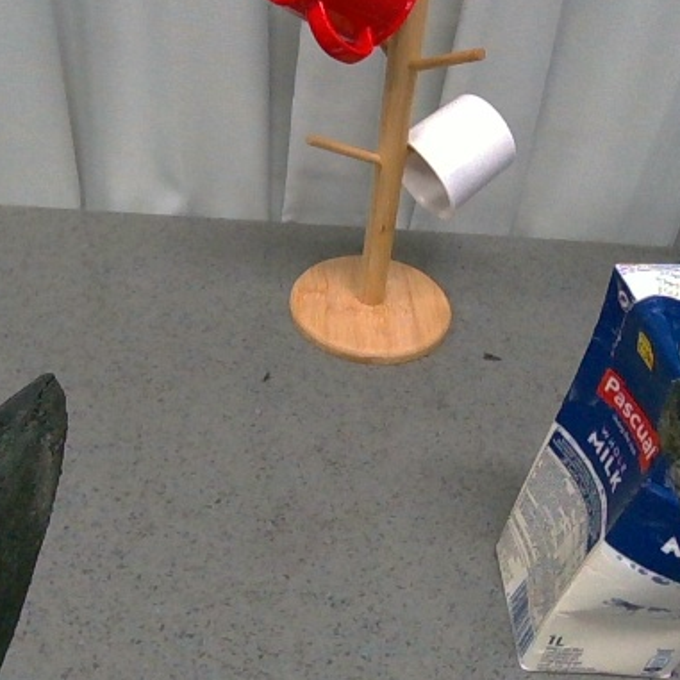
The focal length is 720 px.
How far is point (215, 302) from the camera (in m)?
0.583
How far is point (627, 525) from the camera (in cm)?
27.4
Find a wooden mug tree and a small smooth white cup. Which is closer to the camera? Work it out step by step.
Wooden mug tree: at (366, 306), depth ≈ 57.0 cm
Small smooth white cup: at (461, 145), depth ≈ 49.6 cm
Comparison: 49.6 < 57.0
Closer to the camera: small smooth white cup
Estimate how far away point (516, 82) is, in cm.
60.7
